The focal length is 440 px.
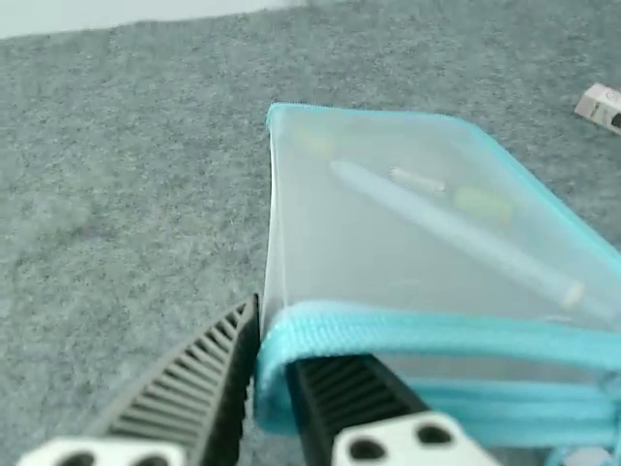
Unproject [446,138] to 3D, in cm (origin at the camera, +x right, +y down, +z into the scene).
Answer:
(8.4, -5.9, 26.8)

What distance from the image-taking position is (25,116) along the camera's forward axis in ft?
1.129

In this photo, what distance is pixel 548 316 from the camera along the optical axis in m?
0.187

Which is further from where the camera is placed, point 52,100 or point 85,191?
point 52,100

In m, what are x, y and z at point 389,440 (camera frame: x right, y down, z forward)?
(0.013, 0.034, 0.073)

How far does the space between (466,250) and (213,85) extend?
0.249 metres

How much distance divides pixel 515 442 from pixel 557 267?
105 millimetres

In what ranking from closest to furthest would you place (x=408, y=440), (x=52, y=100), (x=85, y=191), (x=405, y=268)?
(x=408, y=440)
(x=405, y=268)
(x=85, y=191)
(x=52, y=100)

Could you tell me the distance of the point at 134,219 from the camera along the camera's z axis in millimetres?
269

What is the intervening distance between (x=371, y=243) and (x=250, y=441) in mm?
104

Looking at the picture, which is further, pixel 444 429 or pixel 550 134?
pixel 550 134

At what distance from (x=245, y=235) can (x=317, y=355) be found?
0.163 metres

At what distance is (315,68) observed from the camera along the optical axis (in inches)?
14.36

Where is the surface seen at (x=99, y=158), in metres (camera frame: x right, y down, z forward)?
(-0.147, -0.053, 0.308)

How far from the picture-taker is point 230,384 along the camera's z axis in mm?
94

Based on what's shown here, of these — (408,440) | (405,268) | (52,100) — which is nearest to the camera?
(408,440)

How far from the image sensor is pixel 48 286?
0.790 feet

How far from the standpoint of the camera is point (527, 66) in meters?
0.346

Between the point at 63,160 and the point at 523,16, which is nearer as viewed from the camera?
the point at 63,160

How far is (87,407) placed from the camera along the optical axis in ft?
0.648

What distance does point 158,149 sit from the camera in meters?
0.311

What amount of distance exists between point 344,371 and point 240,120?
26.3 cm

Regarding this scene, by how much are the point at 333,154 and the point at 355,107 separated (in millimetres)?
82
